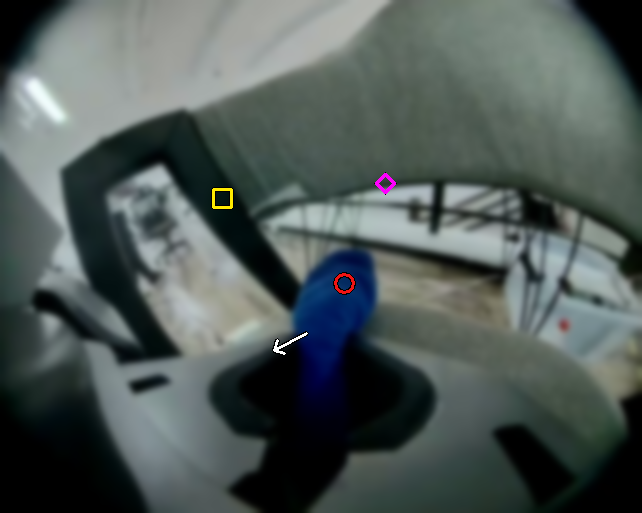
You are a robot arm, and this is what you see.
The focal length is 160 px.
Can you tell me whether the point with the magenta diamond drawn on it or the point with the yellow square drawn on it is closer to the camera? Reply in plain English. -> That's the point with the yellow square drawn on it.
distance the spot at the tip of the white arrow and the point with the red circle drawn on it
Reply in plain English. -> Somewhere around 2.5 inches.
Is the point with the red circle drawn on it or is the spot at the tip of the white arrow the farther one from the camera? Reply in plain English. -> The point with the red circle drawn on it, it's more distant.
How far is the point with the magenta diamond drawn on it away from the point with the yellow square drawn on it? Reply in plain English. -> That's roughly 5.8 inches.
